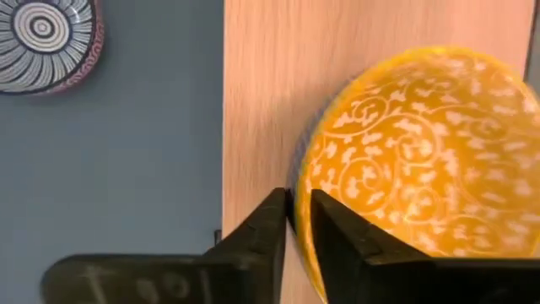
The distance from the fingertips to the bowl at <51, 29> is 25 centimeters.
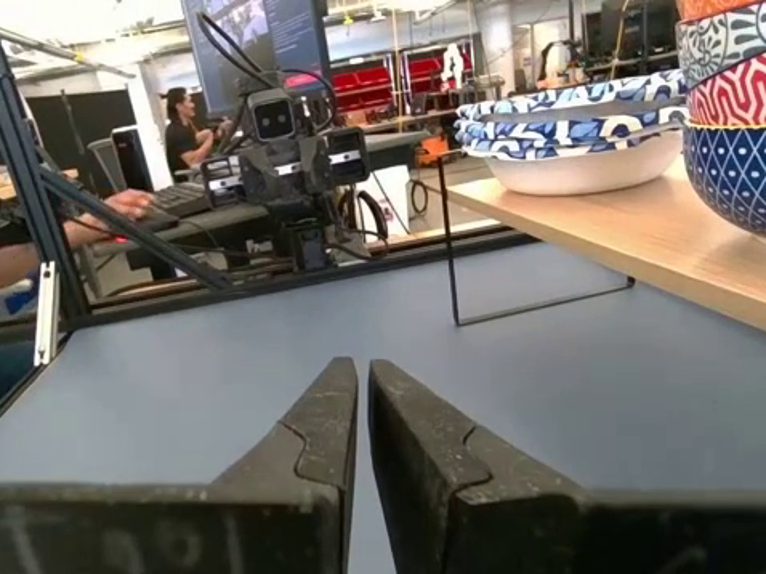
The distance from the fingertips to the red bowl at <765, 93> is 23 centimeters.
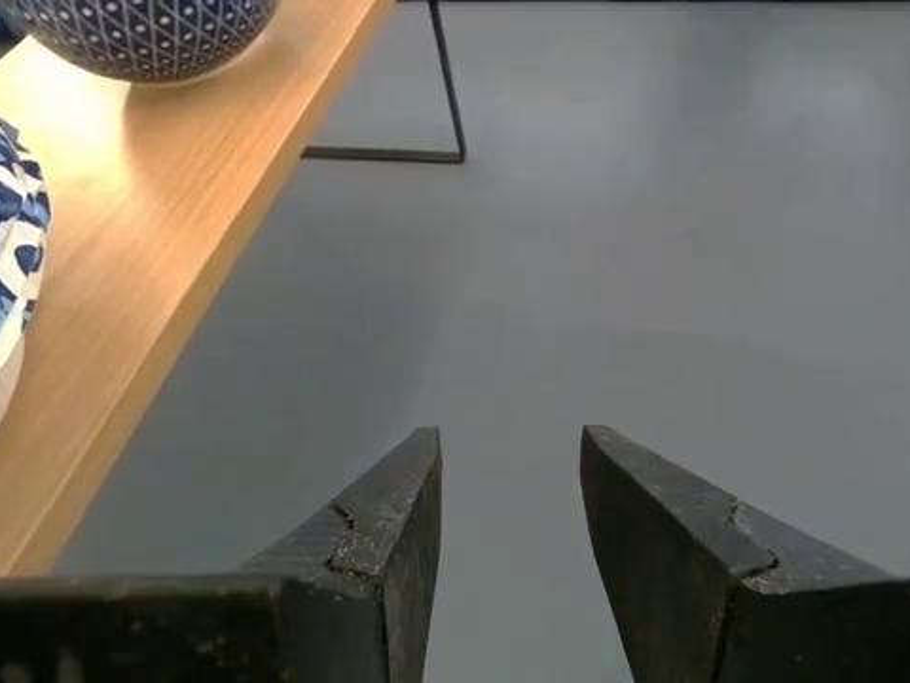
The distance from the fingertips to the bowl at <143, 40> is 23 centimeters.
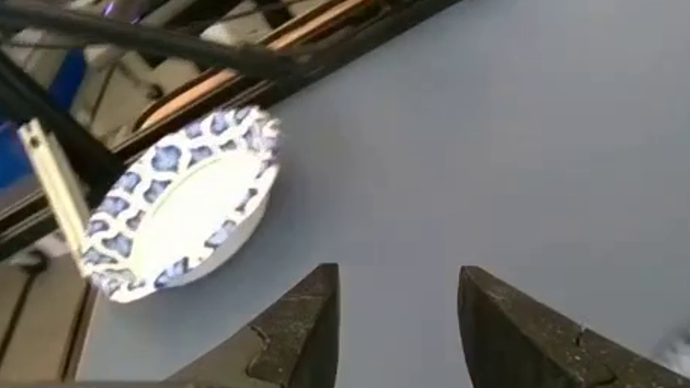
The distance from the fingertips to the grey-blue patterned bowl at <175, 216> is 37 centimeters.
